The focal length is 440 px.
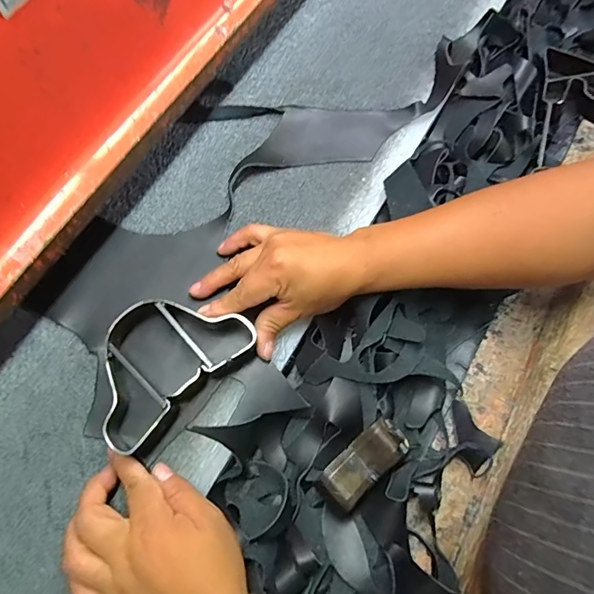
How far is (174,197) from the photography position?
1.389 feet

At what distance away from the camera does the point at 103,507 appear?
0.311 m

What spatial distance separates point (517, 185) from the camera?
1.131ft

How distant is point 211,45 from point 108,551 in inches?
16.55

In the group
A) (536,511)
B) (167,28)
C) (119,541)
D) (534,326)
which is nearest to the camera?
(536,511)

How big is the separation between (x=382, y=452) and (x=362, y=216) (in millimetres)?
217

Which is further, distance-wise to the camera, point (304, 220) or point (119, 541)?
point (304, 220)

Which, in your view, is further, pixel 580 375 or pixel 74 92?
pixel 74 92

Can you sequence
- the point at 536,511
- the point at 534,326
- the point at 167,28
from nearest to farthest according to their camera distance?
the point at 536,511 → the point at 167,28 → the point at 534,326

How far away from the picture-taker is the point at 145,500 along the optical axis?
31.7 centimetres

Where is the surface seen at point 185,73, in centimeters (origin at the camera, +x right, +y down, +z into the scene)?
(-10.2, -20.4, 38.7)

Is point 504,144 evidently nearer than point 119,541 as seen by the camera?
No

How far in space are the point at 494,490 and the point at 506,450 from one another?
0.034 m

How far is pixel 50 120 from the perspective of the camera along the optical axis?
0.308 meters

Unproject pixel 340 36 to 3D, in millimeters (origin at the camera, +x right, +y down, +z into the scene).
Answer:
(51, -307, 499)

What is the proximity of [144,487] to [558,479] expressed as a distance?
26.4 cm

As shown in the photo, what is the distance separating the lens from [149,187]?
425 millimetres

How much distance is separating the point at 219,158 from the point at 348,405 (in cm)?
27.3

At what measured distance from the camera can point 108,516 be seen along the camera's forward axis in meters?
0.309

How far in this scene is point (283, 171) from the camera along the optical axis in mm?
440

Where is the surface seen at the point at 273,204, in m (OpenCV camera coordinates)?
(-0.023, -0.093, 0.428)

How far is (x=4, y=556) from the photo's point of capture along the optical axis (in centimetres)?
32.7

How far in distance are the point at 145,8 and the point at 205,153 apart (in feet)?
0.463
